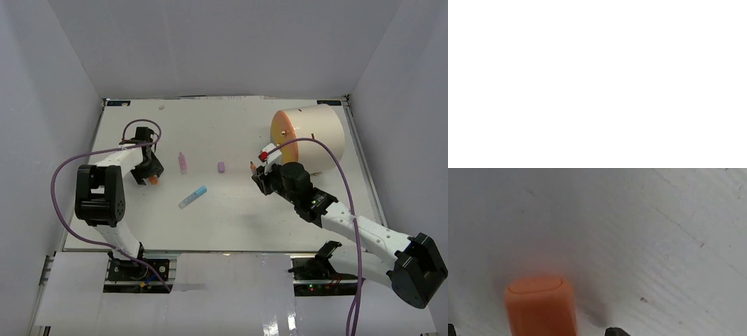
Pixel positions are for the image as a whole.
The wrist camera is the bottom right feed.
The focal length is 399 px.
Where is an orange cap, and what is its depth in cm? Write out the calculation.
Position in the image: (542, 330)
Edges: (510, 332), (576, 324)
Span in pixels = √((576 - 510)² + (332 - 324)²) = 66 px
True span ≈ 2.3 cm
Depth = focal length · true span / span in pixels = 399 · 2.3 / 66 = 13.9 cm
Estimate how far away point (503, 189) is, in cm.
13.0
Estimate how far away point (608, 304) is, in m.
0.152
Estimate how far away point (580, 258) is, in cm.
14.2
